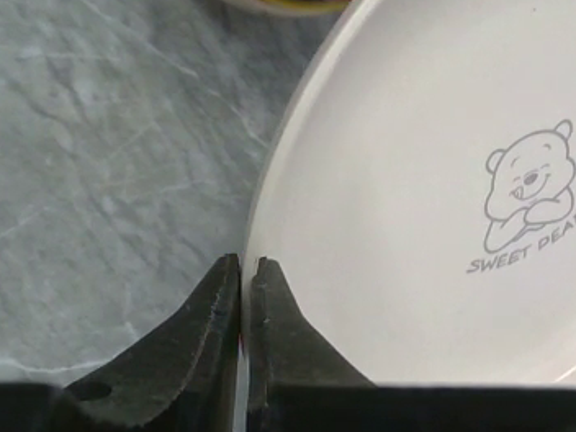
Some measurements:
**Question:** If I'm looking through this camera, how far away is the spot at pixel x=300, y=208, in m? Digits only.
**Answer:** 0.15

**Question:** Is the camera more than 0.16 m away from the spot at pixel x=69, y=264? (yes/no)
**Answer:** yes

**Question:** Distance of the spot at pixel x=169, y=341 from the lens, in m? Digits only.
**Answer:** 0.09

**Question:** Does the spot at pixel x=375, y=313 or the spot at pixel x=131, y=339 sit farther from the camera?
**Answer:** spot at pixel x=131, y=339

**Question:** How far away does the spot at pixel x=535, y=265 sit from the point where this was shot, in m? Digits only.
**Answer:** 0.21

